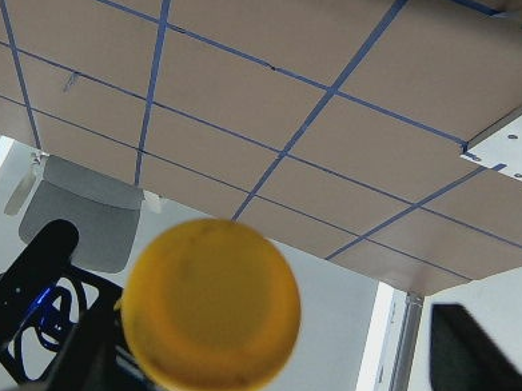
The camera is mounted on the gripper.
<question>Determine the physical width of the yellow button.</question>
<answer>1.1 in.</answer>
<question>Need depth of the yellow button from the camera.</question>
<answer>3.8 in.</answer>
